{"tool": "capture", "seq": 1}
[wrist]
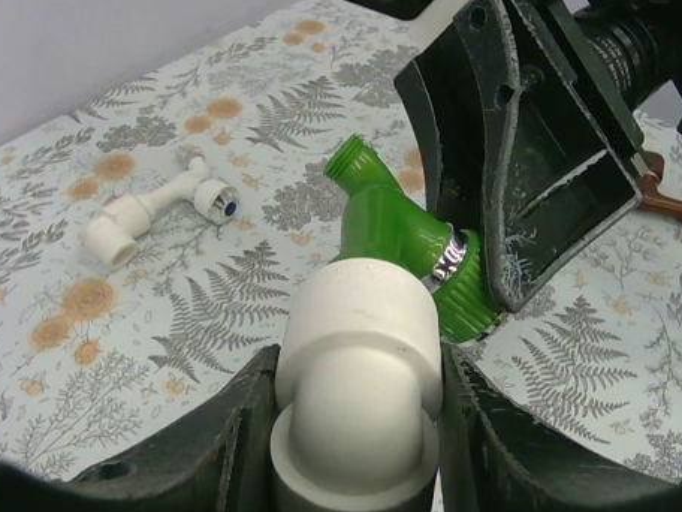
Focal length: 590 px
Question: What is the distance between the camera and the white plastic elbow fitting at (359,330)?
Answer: 11.7 cm

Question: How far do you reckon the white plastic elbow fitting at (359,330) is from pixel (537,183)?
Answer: 12.7 cm

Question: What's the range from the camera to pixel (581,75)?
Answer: 21.8 cm

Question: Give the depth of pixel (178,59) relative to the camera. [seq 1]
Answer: 76.3 cm

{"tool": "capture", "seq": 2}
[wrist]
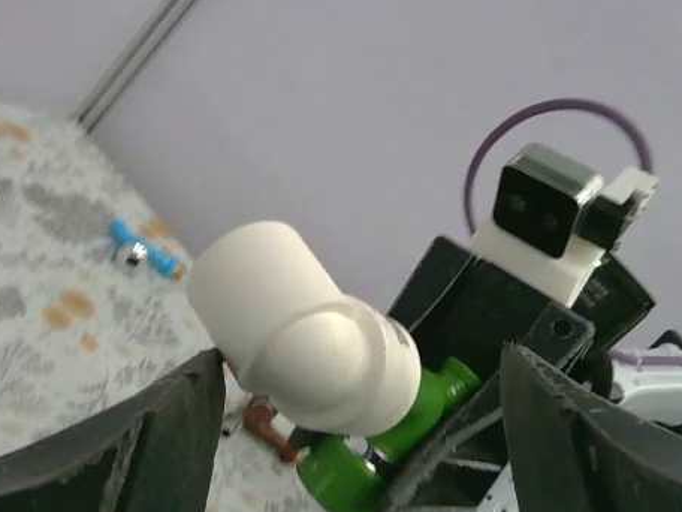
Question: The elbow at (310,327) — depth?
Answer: 13.7 cm

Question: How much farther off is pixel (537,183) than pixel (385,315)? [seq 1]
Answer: 9.4 cm

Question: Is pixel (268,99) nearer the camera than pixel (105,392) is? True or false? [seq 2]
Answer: False

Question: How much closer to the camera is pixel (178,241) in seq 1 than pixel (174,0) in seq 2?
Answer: 35.8 cm

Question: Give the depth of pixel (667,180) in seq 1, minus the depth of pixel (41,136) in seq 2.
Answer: -18.4 cm

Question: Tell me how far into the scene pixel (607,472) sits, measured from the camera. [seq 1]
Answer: 7.0 cm

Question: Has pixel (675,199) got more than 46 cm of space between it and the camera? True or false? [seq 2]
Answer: True

